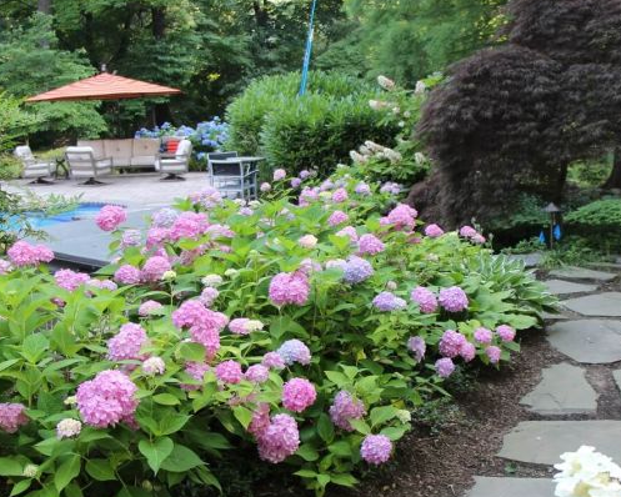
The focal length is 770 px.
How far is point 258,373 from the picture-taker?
2.10 meters

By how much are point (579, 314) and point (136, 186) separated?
10857mm

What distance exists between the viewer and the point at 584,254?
18.6 ft

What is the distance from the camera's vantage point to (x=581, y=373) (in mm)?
3465

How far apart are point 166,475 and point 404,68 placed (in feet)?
28.5

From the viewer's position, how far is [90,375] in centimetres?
208

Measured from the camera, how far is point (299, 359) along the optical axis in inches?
92.5

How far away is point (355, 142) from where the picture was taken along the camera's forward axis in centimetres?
855

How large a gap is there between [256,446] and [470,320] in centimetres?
136

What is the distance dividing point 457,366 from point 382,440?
107cm

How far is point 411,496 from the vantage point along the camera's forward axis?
251 cm

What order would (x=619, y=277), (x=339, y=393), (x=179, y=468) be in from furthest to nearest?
1. (x=619, y=277)
2. (x=339, y=393)
3. (x=179, y=468)

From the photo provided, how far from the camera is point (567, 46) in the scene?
19.3ft

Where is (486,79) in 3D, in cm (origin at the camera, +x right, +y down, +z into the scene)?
(131, -126, 570)

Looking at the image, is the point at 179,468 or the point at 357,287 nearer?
the point at 179,468

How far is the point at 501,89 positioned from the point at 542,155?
62cm

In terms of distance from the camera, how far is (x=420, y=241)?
4.00m

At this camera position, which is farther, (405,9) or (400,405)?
(405,9)

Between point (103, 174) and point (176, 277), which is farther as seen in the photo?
point (103, 174)

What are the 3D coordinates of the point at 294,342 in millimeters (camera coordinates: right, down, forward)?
(-48, 286, 2338)

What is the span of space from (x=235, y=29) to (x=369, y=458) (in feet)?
73.4

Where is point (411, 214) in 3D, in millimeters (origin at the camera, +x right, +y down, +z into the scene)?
(493, -167, 3724)

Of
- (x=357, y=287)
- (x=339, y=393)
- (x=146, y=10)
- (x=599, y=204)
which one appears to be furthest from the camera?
(x=146, y=10)
